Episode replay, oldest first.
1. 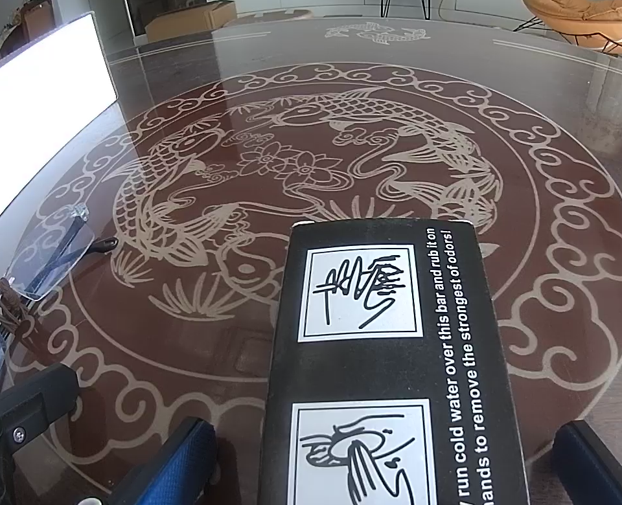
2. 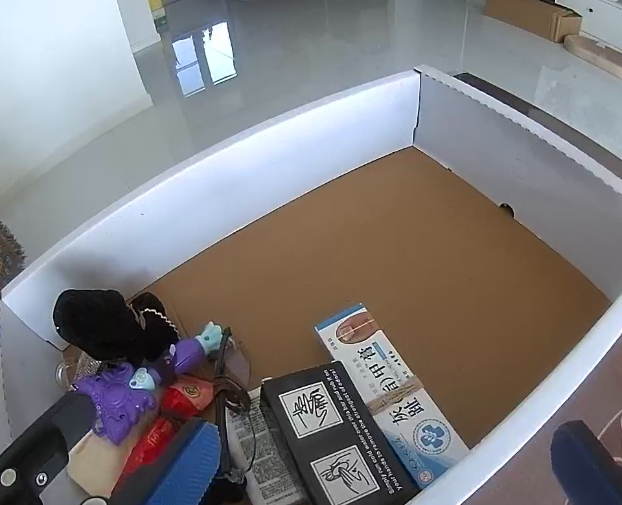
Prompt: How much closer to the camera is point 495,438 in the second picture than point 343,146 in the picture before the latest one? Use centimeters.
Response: 7.6 cm

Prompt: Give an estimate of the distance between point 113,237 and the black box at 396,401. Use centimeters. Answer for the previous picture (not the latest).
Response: 16.6 cm

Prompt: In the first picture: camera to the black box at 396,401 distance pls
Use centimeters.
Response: 7.8 cm

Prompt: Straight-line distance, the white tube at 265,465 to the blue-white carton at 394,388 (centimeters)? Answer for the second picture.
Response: 9.6 cm

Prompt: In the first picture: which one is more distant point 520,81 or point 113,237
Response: Point 520,81

